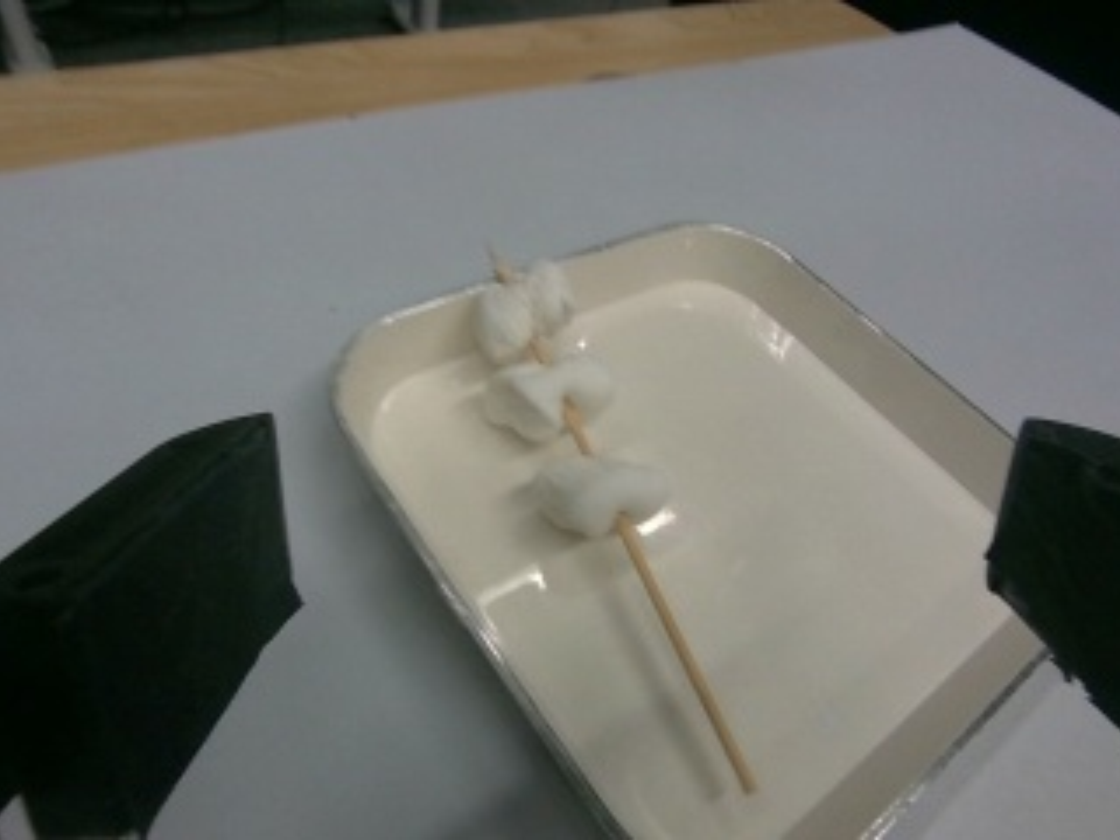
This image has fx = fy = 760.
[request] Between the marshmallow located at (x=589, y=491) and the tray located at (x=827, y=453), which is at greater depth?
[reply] the tray
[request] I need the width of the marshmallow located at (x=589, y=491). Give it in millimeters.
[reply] about 17 millimeters
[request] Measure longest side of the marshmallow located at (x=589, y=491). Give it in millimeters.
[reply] about 30 millimeters
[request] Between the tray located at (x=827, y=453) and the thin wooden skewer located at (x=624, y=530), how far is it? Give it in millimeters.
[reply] about 72 millimeters
